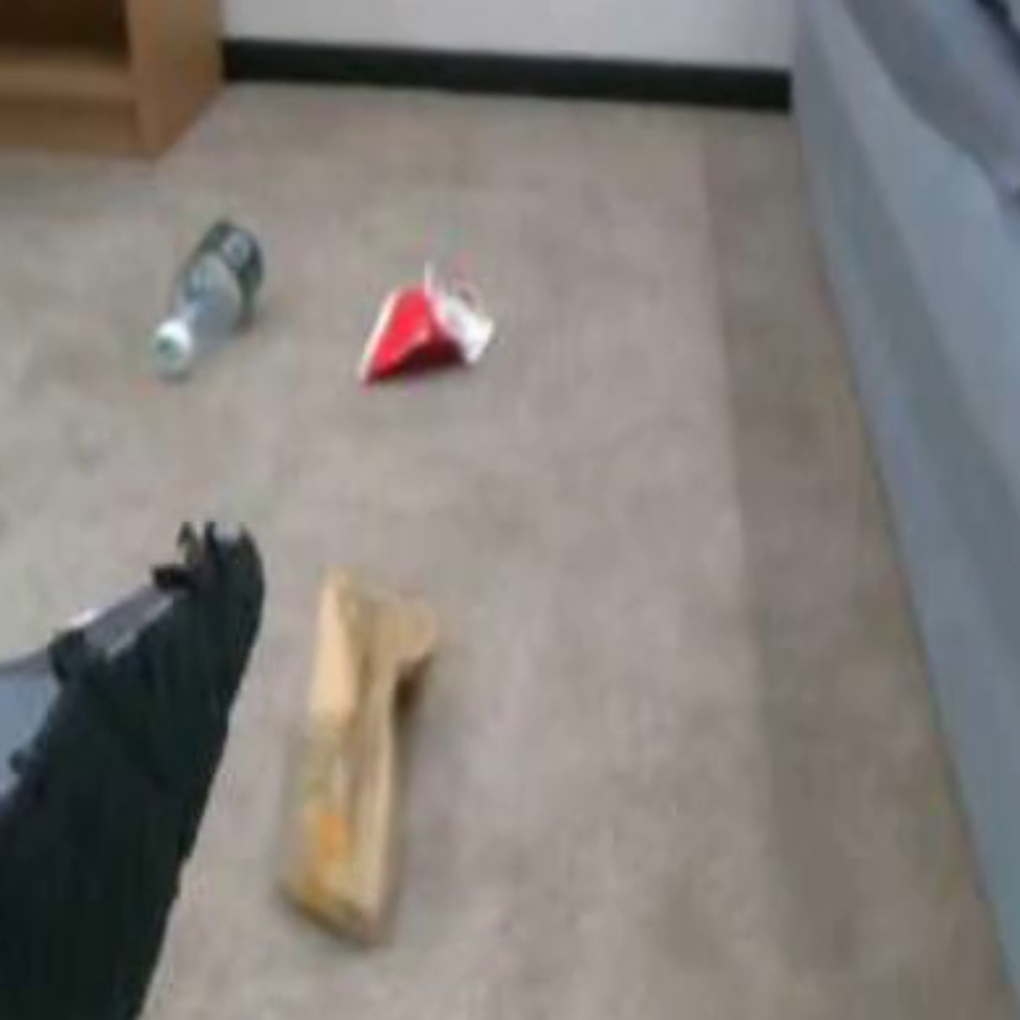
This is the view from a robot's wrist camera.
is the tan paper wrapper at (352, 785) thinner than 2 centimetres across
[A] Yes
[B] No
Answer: [B]
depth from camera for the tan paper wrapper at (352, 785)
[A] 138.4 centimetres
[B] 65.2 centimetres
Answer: [B]
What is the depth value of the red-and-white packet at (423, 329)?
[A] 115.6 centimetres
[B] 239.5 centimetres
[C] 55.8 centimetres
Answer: [A]
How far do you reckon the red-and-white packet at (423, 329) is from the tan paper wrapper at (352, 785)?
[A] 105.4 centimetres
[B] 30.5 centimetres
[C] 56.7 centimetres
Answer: [C]
